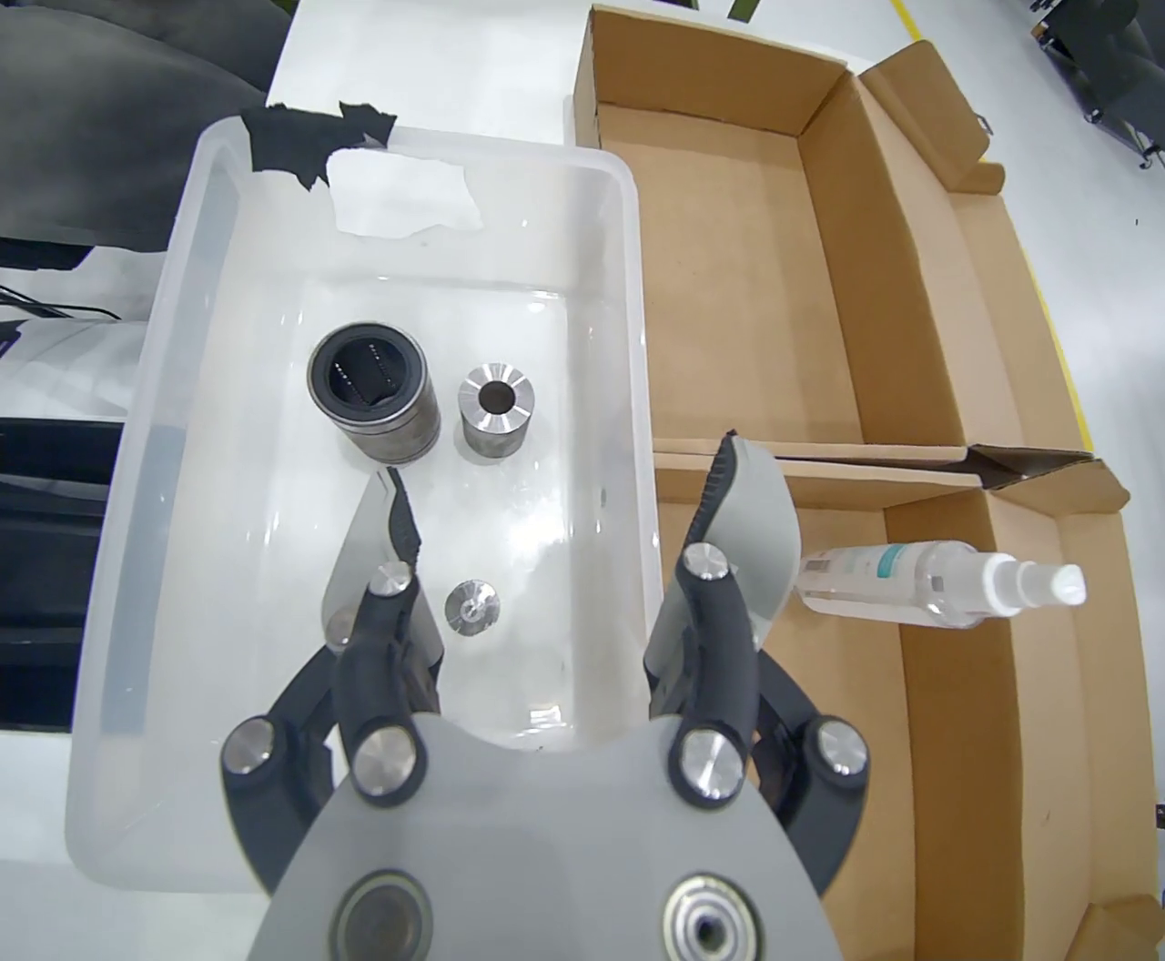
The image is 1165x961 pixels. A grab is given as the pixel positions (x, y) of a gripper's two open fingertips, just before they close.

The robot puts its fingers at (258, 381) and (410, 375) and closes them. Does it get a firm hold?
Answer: No

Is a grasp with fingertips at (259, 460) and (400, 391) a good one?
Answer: No

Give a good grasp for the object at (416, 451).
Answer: [[313, 431], [446, 363]]

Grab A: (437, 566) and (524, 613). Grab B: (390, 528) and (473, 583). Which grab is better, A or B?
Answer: A

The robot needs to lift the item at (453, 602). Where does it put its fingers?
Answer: [[433, 582], [512, 624]]

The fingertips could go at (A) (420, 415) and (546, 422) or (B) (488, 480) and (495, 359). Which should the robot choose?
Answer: B

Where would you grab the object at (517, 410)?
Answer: [[495, 360], [496, 481]]

